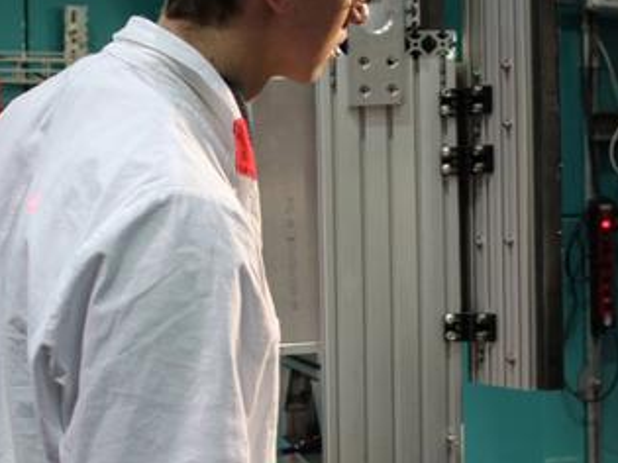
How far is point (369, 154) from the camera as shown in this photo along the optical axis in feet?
7.13

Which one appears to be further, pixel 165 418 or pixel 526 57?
pixel 526 57

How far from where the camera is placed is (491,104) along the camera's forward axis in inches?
85.2

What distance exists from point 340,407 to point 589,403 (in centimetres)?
187

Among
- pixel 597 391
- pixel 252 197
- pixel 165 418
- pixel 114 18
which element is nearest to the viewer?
pixel 165 418

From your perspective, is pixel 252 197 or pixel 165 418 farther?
pixel 252 197

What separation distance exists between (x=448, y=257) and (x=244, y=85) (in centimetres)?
110

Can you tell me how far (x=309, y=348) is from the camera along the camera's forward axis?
2234 millimetres

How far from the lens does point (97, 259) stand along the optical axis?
0.90m

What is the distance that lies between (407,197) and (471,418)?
1640 mm

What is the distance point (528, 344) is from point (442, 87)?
481 mm

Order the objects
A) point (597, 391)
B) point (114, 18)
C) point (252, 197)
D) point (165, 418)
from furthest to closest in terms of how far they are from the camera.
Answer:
point (597, 391)
point (114, 18)
point (252, 197)
point (165, 418)

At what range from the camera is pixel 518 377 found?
6.90ft

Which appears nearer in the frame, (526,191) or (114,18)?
(526,191)

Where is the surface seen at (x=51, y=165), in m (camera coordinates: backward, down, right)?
(-0.99, -0.05, -0.21)

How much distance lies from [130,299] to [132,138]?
14 centimetres

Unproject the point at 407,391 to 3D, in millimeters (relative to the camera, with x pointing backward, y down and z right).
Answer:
(-2156, 284, 174)

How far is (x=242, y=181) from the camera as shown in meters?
1.15

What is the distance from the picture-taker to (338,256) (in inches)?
84.3

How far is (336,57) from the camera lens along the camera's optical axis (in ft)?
7.14

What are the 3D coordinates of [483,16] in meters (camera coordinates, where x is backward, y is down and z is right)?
(-2.20, -0.38, 0.31)

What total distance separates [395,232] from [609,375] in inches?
74.6

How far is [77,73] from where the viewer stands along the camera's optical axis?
3.48 ft
